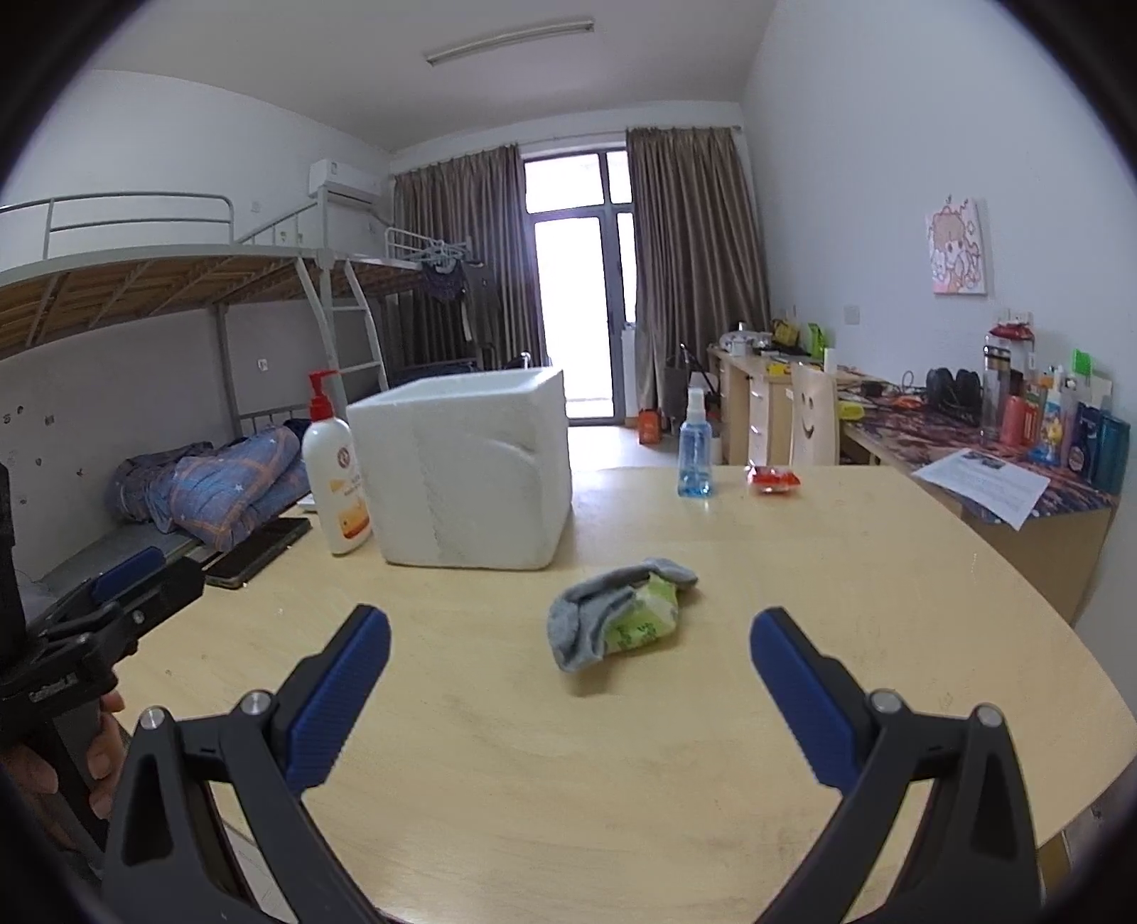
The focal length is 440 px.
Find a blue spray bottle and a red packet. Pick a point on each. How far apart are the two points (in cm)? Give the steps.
Blue spray bottle: pixel (694, 448), depth ~ 49.7 cm
Red packet: pixel (775, 477), depth ~ 48.5 cm
Gap across the image ~ 10.8 cm
Depth gap = 49.7 - 48.5 = 1.2 cm
Straight-line distance = sqrt(gap across the image**2 + depth gap**2) = sqrt(10.8**2 + 1.2**2) = 10.9 cm
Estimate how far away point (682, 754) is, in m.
0.19
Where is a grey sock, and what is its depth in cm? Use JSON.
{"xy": [592, 615], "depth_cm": 26.0}
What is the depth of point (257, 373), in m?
2.28
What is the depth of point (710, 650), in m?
0.27
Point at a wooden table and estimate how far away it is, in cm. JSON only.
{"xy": [640, 769], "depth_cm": 18.9}
